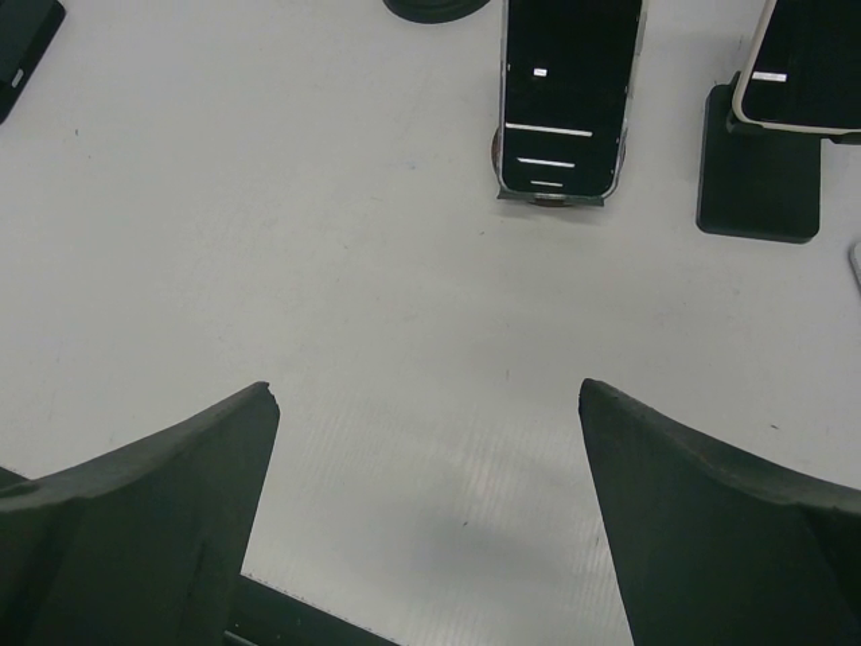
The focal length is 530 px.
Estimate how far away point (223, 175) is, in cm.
41.9
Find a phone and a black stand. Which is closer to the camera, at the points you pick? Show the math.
Phone: pixel (569, 50), depth ≈ 28.7 cm
Black stand: pixel (760, 175), depth ≈ 34.0 cm
Comparison: 28.7 < 34.0
Answer: phone
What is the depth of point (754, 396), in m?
0.305
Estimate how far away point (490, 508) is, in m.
0.309
